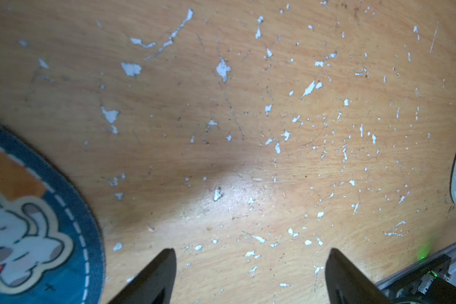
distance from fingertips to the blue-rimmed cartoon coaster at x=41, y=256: 10.2cm
